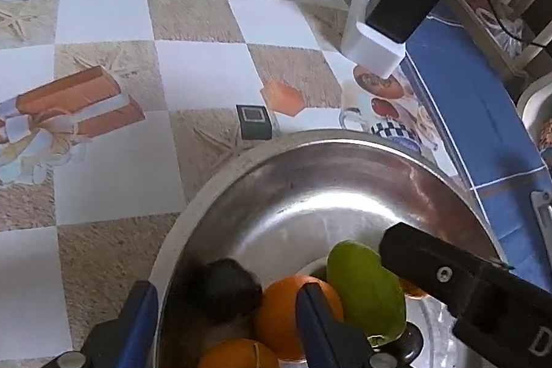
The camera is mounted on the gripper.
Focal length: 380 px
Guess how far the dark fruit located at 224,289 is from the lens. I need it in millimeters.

About 153mm

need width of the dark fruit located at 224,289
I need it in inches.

About 1.0in

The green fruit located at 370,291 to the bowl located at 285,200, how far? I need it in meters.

About 0.066m

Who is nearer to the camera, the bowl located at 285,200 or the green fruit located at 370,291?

The green fruit

